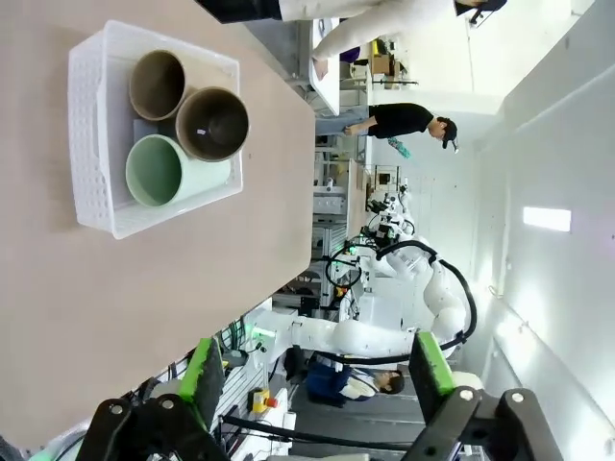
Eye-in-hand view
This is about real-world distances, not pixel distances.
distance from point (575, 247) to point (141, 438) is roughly 3.609 m
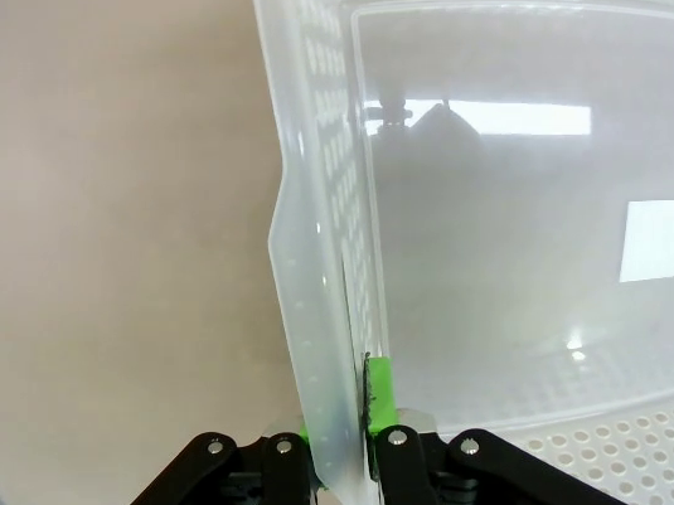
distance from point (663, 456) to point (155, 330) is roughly 0.271 m
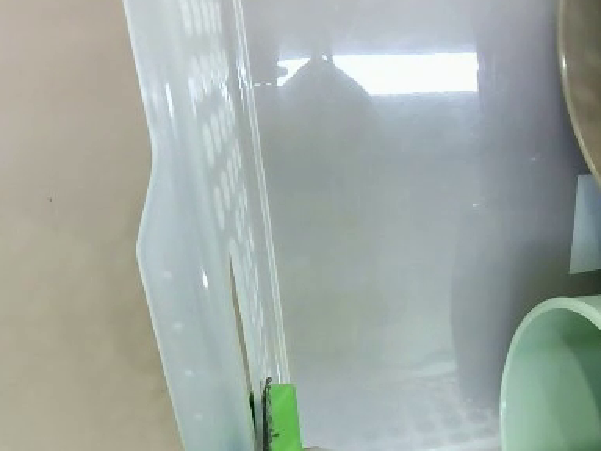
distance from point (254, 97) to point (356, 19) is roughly 0.043 m
